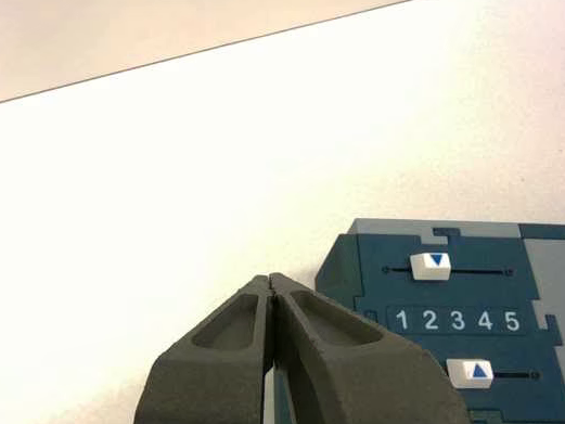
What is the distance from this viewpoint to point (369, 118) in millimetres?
428

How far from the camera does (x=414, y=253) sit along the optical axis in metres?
0.27

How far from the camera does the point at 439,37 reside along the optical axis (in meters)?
0.49

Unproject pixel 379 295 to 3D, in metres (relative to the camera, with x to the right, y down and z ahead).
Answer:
(0.051, 0.045, 0.258)

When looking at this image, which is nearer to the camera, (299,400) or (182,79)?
(299,400)

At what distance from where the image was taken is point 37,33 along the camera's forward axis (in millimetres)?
344

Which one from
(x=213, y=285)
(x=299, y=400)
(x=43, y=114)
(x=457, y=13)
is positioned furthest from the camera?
(x=457, y=13)

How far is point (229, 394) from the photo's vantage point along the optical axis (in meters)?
0.07

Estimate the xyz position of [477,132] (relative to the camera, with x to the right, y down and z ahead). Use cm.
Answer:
(17.3, -7.1, 43.7)

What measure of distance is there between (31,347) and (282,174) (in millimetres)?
226

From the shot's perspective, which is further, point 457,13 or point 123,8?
point 457,13

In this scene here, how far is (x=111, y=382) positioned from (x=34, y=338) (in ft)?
0.20

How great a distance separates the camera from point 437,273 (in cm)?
26.3

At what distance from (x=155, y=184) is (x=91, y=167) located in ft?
0.18

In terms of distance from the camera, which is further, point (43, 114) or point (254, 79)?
point (254, 79)

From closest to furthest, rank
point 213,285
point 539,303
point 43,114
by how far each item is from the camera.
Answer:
1. point 539,303
2. point 213,285
3. point 43,114

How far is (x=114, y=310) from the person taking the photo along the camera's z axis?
0.32 meters

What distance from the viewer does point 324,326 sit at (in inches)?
3.87

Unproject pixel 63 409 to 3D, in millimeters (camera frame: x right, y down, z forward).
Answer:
(-140, 127, 287)

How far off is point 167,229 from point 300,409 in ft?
0.86

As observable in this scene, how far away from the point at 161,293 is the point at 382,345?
0.27 m

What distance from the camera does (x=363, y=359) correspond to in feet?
0.28

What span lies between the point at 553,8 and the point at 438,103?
208 mm
